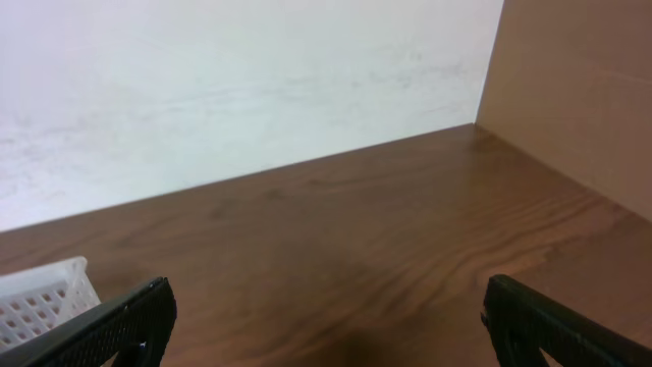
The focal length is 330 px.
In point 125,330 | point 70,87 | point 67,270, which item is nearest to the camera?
point 125,330

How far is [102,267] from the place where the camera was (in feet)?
1.43

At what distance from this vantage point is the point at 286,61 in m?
0.52

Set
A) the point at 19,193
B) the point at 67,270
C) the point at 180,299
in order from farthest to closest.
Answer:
the point at 19,193, the point at 180,299, the point at 67,270

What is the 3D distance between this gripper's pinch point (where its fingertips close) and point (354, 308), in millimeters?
290

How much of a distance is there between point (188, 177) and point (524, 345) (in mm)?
564

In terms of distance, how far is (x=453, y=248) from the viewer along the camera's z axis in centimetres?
42.6

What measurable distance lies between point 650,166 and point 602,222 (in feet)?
0.31

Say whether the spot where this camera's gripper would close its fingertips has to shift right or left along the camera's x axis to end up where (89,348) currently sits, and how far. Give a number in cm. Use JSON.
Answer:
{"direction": "left", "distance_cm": 4.5}

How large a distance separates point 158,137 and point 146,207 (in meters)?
0.12

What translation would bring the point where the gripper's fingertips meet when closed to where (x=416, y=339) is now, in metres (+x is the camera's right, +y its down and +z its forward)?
(0.094, 0.124, 0.235)

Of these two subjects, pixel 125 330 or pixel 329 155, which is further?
pixel 329 155

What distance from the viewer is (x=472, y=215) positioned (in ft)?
1.56

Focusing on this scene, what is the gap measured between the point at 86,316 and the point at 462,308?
1.202 ft

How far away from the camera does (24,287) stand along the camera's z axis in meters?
0.32

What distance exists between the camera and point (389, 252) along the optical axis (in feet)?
1.41

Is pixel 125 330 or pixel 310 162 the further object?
pixel 310 162

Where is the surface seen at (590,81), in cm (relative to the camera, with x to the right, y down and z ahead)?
(40.1, -15.1, 49.0)

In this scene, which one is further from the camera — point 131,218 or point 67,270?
point 131,218

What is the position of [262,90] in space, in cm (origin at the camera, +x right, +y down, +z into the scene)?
(-9.8, -14.8, 53.2)

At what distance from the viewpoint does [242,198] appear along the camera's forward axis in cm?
54.7

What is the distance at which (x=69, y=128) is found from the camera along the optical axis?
46.5 cm

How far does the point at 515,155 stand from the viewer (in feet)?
1.98

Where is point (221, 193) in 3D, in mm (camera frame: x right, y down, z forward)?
(-172, 19, 562)

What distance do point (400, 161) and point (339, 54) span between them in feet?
0.72

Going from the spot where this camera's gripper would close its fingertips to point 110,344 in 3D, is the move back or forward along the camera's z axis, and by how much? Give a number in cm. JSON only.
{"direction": "back", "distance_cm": 2.6}

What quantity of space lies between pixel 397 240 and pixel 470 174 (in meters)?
0.21
